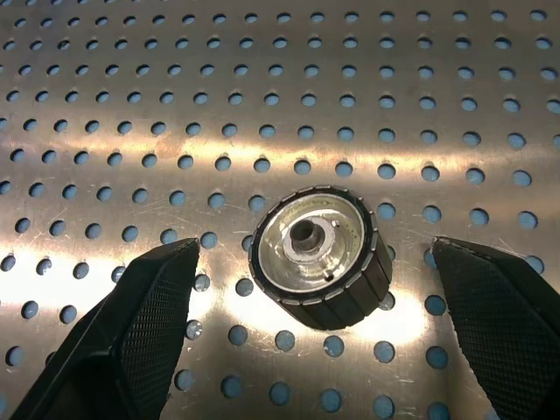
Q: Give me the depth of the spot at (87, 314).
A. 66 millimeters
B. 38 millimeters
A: A
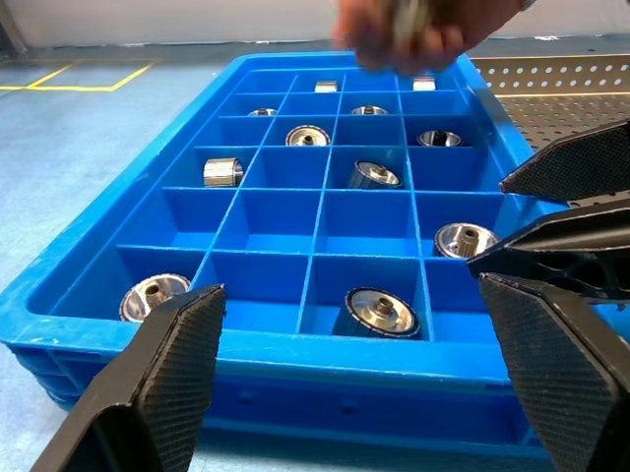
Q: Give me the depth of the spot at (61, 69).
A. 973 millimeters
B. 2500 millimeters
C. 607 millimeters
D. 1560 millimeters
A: C
